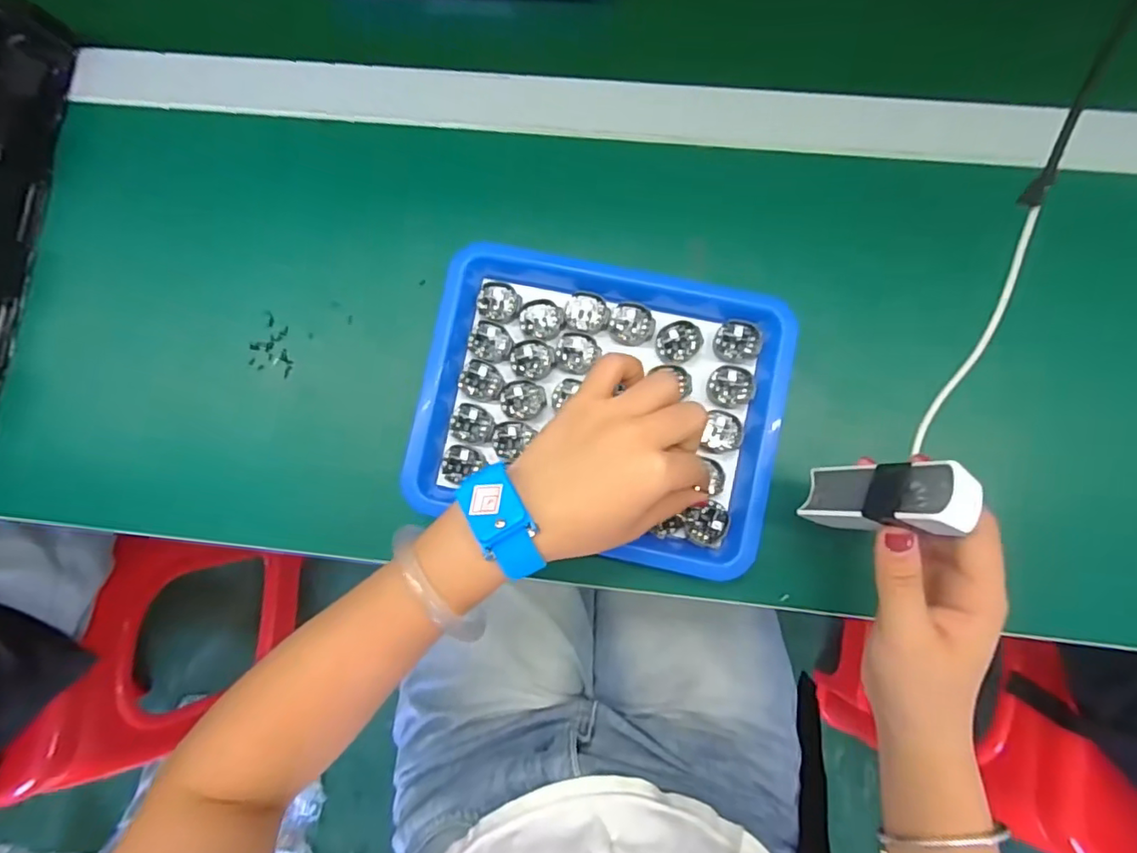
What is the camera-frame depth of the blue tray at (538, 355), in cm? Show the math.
Edge pixels: (423, 370), (777, 449)
Actual size across the line of sight ≈ 22.7 cm
Size in the image = √((777 - 423)² + (449 - 370)²) = 363 px
Focal length ≈ 580 px
Depth = focal length · actual size / size in the image = 580 · 22.7 / 363 = 36.3 cm
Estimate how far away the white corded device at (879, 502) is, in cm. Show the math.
Edge pixels: (800, 506), (984, 505)
Actual size across the line of sight ≈ 8.6 cm
Size in the image = √((984 - 800)² + (506 - 505)²) = 184 px
Depth = focal length · actual size / size in the image = 580 · 8.6 / 184 = 27.1 cm
